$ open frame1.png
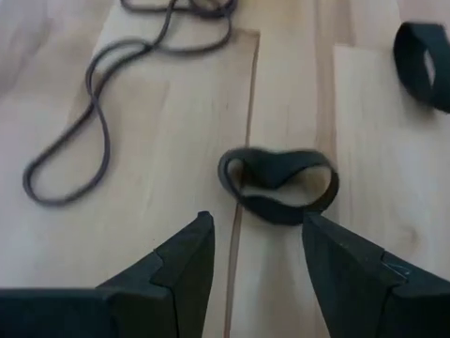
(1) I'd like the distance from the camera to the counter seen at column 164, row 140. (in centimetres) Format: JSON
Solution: {"value_cm": 14.3}
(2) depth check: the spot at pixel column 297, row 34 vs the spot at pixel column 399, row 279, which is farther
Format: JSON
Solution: {"value": "spot at pixel column 297, row 34"}
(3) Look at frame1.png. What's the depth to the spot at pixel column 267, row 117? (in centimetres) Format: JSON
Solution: {"value_cm": 15.2}
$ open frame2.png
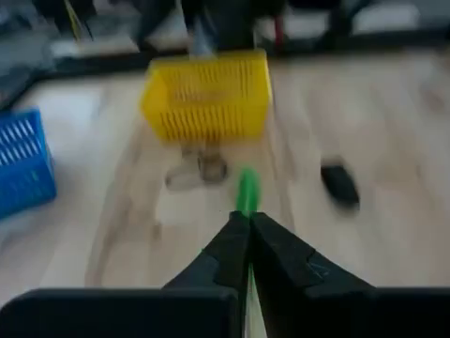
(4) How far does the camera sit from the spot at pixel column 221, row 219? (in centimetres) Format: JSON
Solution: {"value_cm": 28.4}
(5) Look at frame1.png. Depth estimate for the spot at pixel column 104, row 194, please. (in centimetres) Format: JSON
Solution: {"value_cm": 13.1}
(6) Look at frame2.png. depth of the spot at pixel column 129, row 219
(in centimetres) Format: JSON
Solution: {"value_cm": 29.3}
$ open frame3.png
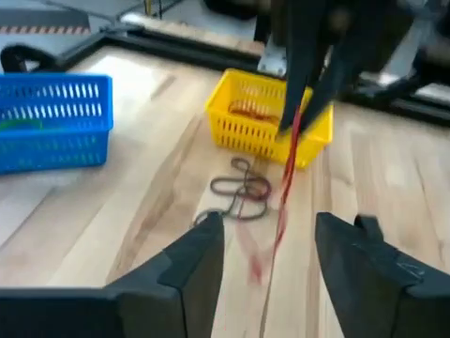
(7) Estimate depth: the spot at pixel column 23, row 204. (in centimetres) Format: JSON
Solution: {"value_cm": 29.7}
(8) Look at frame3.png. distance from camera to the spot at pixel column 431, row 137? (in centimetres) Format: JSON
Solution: {"value_cm": 47.2}
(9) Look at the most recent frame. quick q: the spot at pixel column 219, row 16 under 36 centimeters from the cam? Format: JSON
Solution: {"value": true}
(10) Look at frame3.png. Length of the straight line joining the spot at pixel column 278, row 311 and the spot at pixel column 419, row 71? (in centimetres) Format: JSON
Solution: {"value_cm": 20.5}
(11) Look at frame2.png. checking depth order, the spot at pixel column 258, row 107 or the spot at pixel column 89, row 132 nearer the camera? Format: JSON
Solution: {"value": "spot at pixel column 258, row 107"}
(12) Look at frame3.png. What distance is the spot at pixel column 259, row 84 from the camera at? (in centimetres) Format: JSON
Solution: {"value_cm": 43.1}
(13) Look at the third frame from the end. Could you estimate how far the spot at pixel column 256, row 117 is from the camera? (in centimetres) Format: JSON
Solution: {"value_cm": 15.2}
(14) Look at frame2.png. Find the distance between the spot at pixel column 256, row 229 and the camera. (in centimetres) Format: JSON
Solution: {"value_cm": 8.9}
